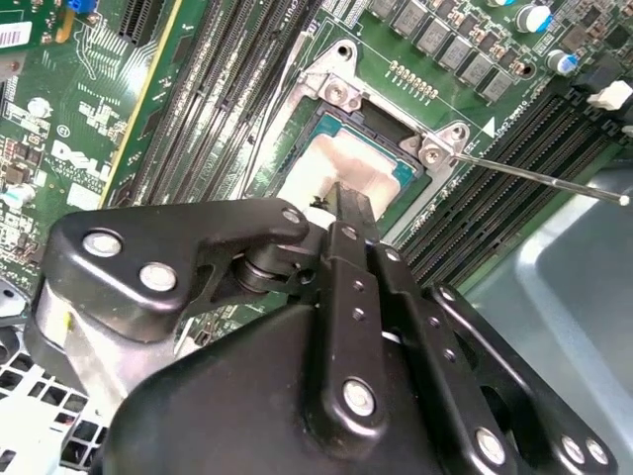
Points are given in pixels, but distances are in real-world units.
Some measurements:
Between pixel (473, 426) and pixel (92, 68), the distance is 17.0 cm.
The camera sees pixel (137, 324) at a depth of 6.5 cm.
Pixel (92, 68) sits 14.9 cm from the camera.
The distance from the camera to pixel (263, 147) is 16.3 cm.
The direct distance between pixel (143, 234) and pixel (263, 147) works out to 9.4 cm.
Pixel (143, 234) sits 7.7 cm from the camera.
Seen from the camera, pixel (473, 426) lies at a depth of 6.7 cm.
The depth of pixel (54, 329) is 7.0 cm.
